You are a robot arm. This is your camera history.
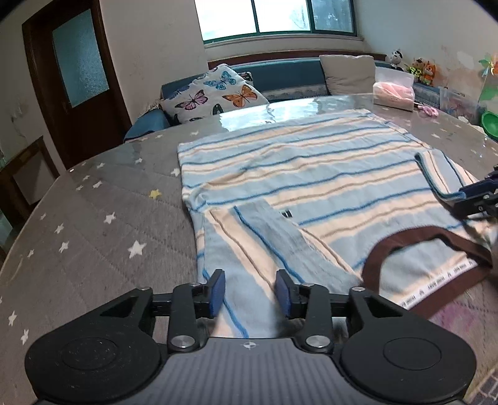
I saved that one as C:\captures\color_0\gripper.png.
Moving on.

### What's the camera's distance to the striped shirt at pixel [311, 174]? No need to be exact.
278 mm.

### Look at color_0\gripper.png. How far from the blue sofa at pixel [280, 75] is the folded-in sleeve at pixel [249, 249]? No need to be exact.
My estimate is 1889 mm.

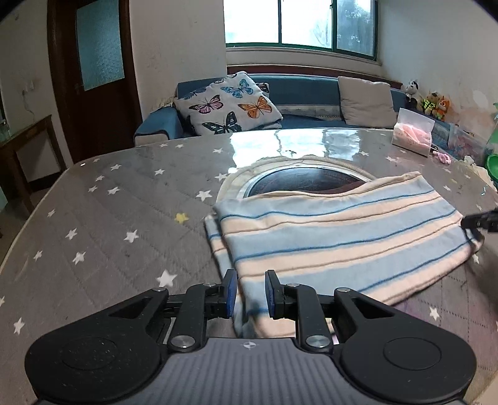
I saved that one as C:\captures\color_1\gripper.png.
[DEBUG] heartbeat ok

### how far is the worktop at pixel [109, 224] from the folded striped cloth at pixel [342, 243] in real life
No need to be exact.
Around 330 mm, point to point.

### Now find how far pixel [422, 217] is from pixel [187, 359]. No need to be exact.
roughly 373 mm

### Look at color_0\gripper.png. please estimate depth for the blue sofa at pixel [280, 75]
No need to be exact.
About 1624 mm.

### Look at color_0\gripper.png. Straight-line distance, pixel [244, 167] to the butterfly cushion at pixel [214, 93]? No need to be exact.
approx 1326 mm

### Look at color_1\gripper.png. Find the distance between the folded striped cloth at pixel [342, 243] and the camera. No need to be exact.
262 mm.

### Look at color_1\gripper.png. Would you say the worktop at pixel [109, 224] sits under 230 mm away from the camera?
no

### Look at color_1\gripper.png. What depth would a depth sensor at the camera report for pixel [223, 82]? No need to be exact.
The depth is 1437 mm.

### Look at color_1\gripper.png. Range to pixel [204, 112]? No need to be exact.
1353 mm or so.

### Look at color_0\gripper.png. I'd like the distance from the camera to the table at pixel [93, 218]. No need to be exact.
Around 292 mm.

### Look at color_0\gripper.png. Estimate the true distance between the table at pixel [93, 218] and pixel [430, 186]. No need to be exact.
I get 466 mm.

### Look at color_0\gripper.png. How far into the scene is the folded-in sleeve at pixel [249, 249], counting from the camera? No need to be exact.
188 mm or so.

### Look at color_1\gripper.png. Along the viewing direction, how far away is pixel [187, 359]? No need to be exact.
About 52 mm from the camera.

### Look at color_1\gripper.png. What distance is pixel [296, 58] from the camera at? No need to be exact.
Depth: 2027 mm.

